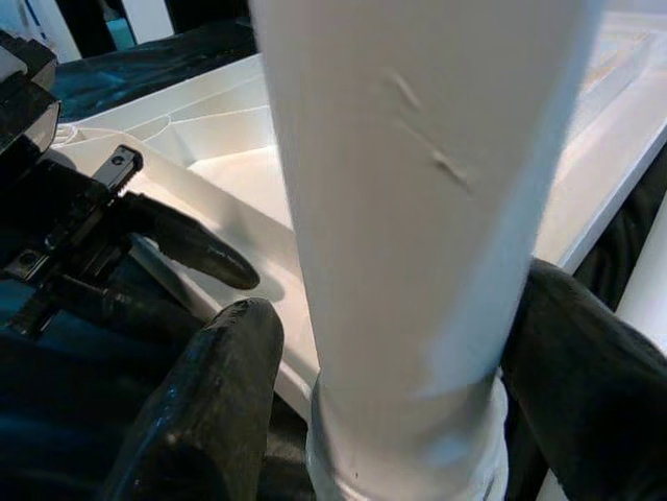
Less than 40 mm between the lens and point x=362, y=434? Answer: No
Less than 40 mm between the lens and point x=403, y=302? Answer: No
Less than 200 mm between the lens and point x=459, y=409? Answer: Yes
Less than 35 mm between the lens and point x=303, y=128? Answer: No
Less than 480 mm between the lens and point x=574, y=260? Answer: Yes
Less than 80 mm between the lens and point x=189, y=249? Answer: No
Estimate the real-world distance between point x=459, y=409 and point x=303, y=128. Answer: The distance of point x=459, y=409 from point x=303, y=128 is about 56 mm.
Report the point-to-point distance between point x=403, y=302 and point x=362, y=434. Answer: The direct distance between point x=403, y=302 and point x=362, y=434 works out to 34 mm.
